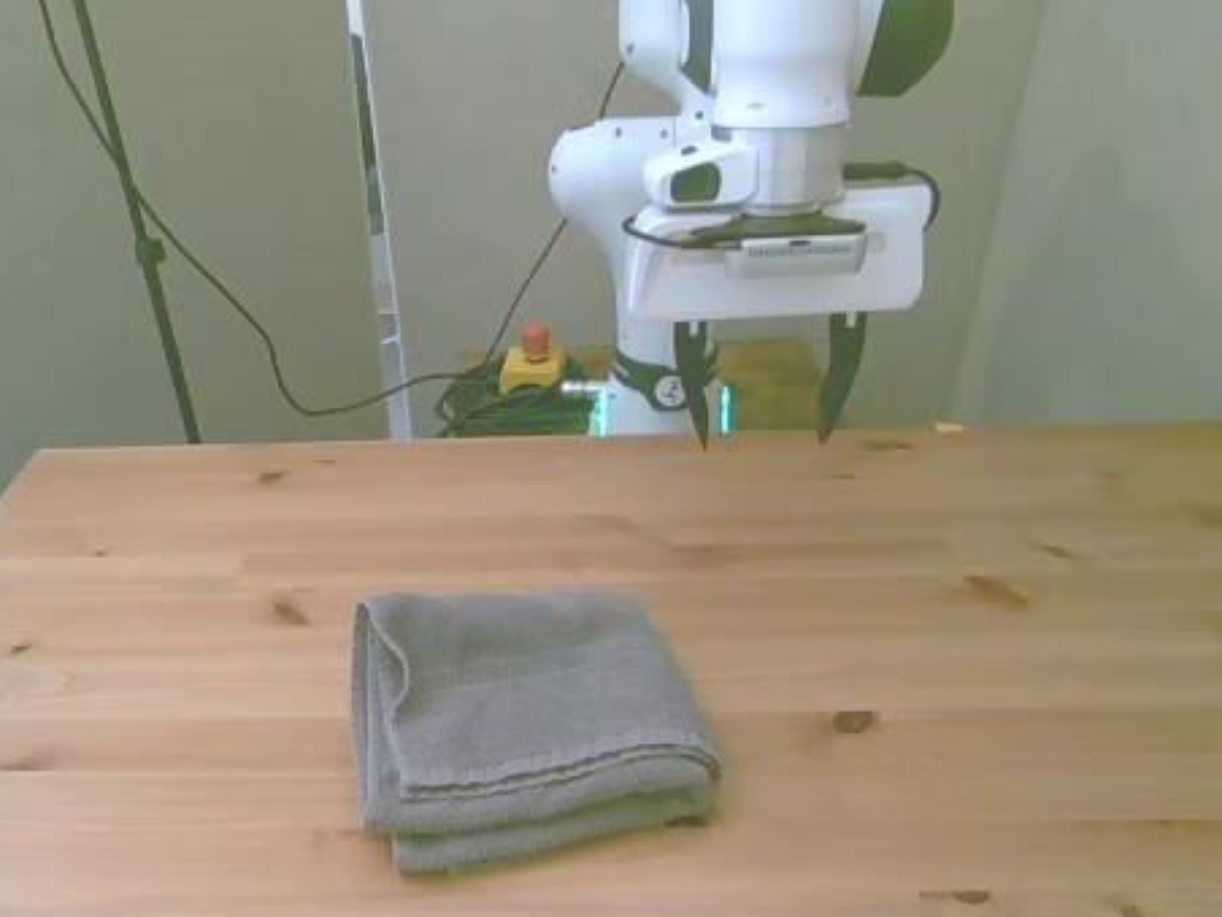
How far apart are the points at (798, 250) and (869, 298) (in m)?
0.059
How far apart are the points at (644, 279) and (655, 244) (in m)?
0.024
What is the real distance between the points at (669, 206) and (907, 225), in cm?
15.8
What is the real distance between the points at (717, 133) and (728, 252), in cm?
7.5
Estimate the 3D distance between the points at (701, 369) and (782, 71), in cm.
19.9
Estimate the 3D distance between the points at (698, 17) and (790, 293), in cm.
18.5
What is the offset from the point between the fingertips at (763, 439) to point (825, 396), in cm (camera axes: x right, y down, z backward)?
3.7, -2.9, 2.7
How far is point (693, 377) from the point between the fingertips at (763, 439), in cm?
7.8
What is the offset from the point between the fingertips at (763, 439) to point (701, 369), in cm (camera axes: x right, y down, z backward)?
-5.2, -4.7, 3.6
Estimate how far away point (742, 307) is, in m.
0.715
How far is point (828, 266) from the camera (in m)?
0.702
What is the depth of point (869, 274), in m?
0.704
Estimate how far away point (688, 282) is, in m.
0.708
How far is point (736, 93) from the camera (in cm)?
64.9
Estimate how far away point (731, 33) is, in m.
0.634
